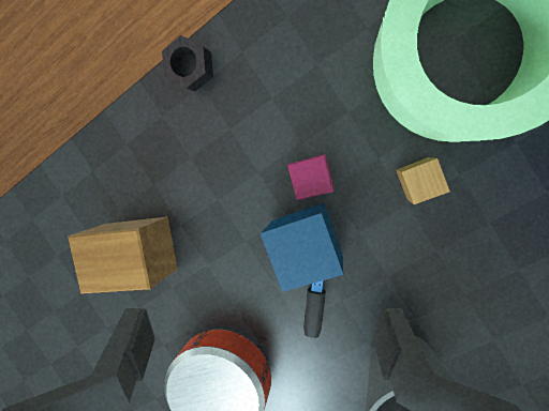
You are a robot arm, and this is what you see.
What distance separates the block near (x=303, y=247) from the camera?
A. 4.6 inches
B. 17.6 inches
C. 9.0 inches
C. 9.0 inches
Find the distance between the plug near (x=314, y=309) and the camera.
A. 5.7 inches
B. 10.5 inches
B. 10.5 inches
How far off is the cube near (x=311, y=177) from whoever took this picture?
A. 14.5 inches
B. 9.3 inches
B. 9.3 inches
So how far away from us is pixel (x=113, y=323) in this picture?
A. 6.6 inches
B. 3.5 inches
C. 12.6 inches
C. 12.6 inches
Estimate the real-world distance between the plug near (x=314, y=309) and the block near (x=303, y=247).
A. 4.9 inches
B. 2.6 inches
B. 2.6 inches
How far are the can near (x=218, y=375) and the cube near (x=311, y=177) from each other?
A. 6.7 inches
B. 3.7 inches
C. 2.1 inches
A. 6.7 inches
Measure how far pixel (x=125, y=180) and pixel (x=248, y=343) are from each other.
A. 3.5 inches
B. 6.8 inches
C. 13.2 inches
B. 6.8 inches
